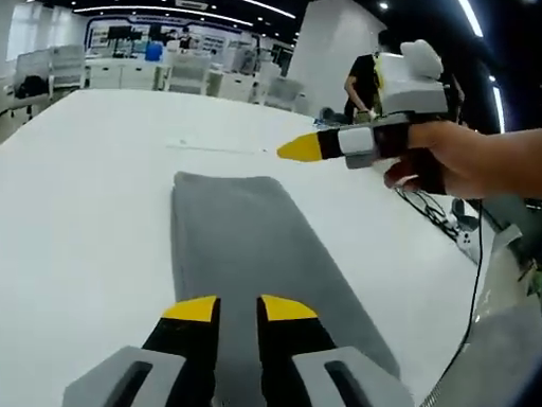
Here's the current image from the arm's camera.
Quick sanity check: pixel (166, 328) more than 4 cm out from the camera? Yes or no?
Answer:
Yes.
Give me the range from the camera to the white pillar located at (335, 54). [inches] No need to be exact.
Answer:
About 104 in from the camera.
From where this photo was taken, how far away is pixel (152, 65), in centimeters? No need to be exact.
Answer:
That's 192 cm.
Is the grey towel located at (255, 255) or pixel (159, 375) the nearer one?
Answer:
The closer one is pixel (159, 375).
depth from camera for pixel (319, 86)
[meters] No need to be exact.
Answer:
Depth: 2.97 m.
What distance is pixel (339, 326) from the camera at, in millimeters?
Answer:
It's about 219 mm away.
